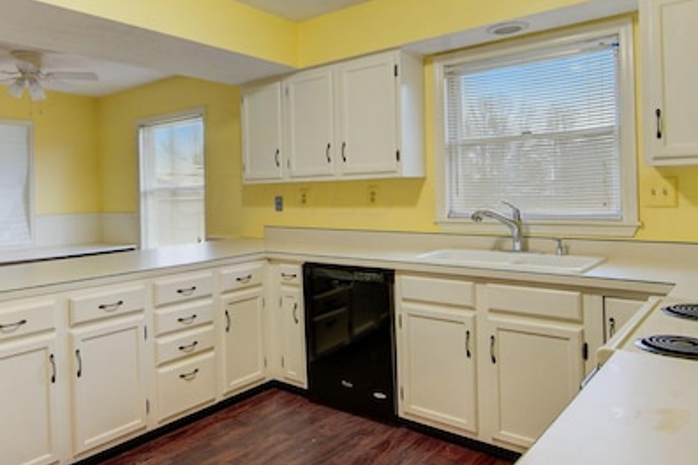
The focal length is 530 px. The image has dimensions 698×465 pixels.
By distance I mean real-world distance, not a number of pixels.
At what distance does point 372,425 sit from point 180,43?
233 centimetres

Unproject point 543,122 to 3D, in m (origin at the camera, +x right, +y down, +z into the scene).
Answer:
(1.05, -0.62, 3.03)

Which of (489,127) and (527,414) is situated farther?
(489,127)

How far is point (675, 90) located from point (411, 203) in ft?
4.89

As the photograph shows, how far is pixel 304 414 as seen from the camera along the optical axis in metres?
3.09

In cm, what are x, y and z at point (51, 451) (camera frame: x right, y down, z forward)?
(-132, 97, 227)

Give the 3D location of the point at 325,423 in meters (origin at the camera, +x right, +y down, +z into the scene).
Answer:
(-0.15, 1.04, 2.98)

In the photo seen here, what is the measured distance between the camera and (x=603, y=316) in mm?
2360

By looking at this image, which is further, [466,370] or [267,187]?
[267,187]

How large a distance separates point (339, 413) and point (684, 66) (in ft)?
7.84

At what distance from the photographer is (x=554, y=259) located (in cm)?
283

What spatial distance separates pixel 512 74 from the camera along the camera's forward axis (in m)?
3.11

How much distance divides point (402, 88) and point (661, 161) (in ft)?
4.37

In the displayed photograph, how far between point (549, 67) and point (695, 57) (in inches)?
30.1

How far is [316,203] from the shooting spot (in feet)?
12.6

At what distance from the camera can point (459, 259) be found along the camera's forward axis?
309cm

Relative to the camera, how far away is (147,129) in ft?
16.4

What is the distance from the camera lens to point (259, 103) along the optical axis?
3.71 meters

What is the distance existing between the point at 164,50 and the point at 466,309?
2.14 meters

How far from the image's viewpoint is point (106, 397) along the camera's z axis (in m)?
2.48

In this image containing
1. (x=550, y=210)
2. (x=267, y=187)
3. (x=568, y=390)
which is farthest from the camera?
(x=267, y=187)

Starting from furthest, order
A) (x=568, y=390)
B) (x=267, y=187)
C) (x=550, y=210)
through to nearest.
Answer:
(x=267, y=187)
(x=550, y=210)
(x=568, y=390)

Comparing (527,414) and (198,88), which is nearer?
(527,414)
